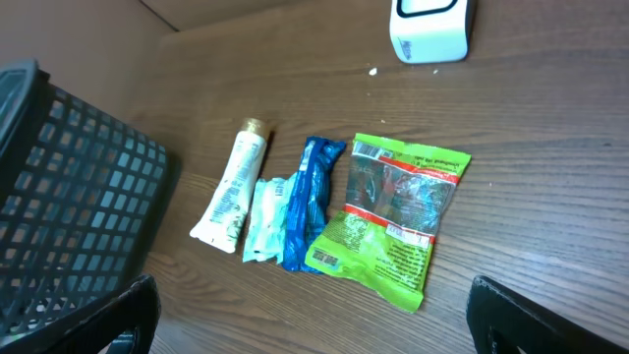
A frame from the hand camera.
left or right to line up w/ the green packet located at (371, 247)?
Right.
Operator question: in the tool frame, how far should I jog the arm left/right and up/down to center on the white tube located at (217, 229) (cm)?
14.5 cm left, 20.4 cm down.
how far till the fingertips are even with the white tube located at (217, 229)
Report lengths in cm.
Roughly 33.4 cm.
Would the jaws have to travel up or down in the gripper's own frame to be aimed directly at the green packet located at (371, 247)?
Down.
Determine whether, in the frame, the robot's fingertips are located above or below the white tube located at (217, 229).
Below.
